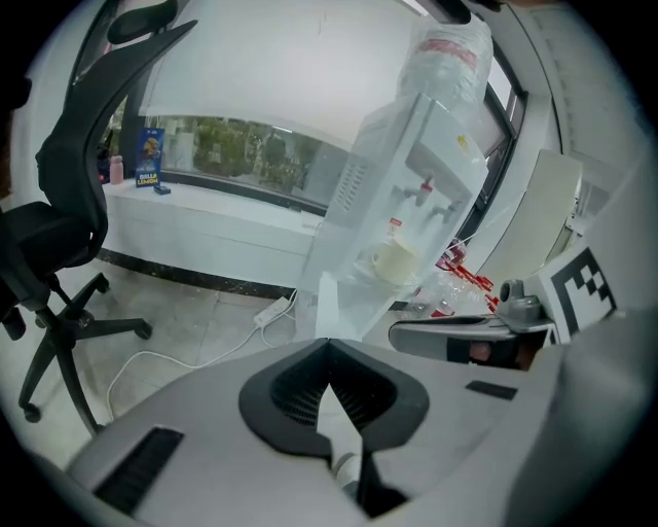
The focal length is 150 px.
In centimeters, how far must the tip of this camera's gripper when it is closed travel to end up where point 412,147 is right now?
32.6

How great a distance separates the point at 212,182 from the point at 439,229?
37.73 inches

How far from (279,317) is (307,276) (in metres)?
0.25

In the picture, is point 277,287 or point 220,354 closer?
point 220,354

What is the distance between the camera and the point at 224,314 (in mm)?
573

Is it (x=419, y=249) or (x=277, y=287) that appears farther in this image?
(x=277, y=287)

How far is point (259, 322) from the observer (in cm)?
58.4

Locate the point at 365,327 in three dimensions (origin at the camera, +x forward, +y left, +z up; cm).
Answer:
(61.9, -16.0, -26.9)

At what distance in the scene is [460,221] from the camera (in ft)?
1.12

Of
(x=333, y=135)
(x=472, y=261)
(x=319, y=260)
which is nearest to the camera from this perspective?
(x=319, y=260)

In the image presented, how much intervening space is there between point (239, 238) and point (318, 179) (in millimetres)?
536

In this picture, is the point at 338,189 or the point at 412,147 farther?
the point at 338,189

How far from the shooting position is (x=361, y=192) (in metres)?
0.32

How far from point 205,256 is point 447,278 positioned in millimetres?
1231

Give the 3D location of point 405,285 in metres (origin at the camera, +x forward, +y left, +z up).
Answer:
(0.385, -0.207, -0.057)

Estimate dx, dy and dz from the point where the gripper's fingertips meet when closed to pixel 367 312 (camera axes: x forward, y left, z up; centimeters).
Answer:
(50.5, -15.7, -14.6)

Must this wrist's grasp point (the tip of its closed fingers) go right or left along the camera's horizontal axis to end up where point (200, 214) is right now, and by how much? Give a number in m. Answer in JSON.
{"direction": "left", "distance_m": 0.456}

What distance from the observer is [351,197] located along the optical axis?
36.1cm

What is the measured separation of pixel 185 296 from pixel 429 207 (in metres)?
0.95

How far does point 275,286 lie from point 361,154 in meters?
0.62

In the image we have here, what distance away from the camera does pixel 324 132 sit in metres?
0.65

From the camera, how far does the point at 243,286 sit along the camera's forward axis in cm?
66.3

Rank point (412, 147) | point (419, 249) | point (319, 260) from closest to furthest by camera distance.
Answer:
point (412, 147), point (419, 249), point (319, 260)

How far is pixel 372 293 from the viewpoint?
23.72 inches

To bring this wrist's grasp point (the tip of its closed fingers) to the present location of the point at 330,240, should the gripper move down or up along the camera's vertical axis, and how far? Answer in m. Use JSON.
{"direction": "up", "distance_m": 0.122}

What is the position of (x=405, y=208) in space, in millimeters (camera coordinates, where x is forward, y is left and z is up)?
(324, -179, 129)

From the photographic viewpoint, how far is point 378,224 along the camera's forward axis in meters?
0.34
